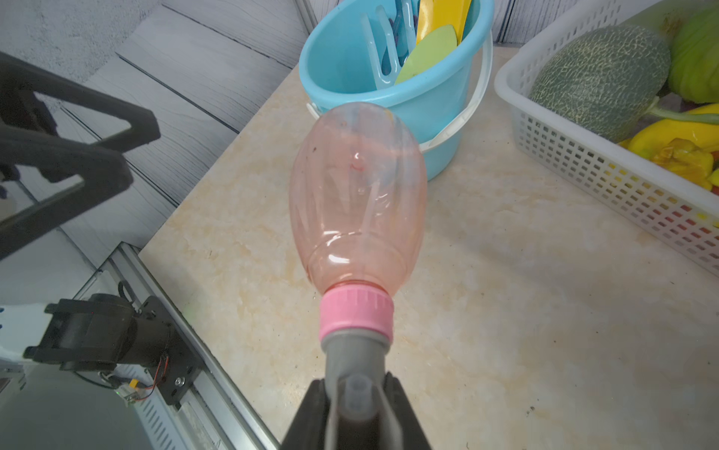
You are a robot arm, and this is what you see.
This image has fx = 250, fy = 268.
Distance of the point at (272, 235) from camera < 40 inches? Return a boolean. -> True
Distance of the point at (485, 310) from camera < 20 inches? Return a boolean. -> True
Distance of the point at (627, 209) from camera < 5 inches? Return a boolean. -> False
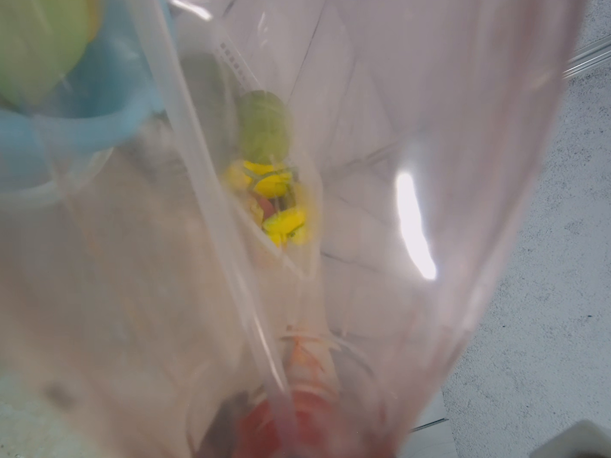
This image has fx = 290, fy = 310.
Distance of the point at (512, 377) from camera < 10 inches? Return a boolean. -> False
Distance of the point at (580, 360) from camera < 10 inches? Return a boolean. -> False
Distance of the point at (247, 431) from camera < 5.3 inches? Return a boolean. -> False
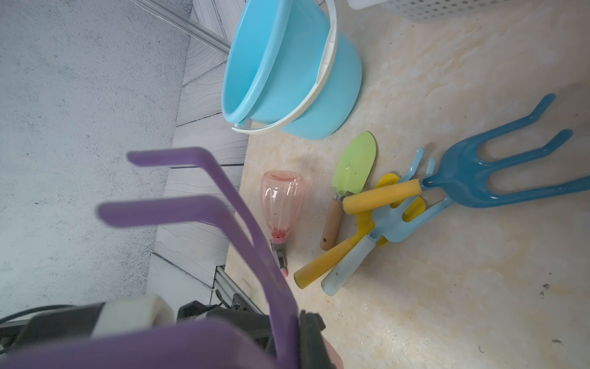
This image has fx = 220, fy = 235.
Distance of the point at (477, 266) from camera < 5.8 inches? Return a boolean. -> False
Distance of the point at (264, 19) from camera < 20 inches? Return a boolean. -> True
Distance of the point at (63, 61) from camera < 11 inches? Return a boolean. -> False
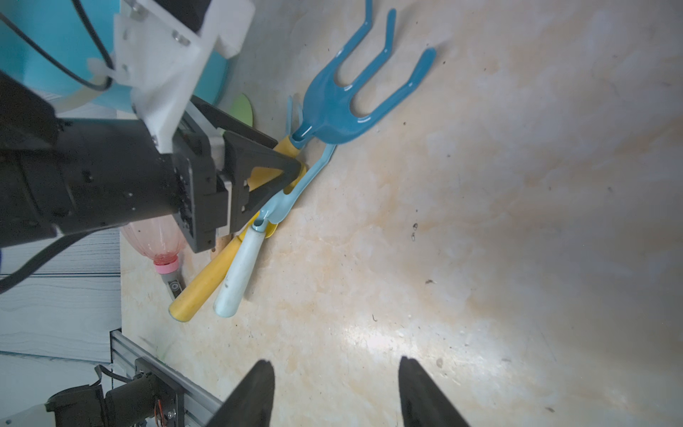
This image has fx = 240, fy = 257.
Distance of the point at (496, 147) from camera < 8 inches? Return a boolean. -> True
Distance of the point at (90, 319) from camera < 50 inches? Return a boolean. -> True
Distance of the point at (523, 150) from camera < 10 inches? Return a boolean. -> True
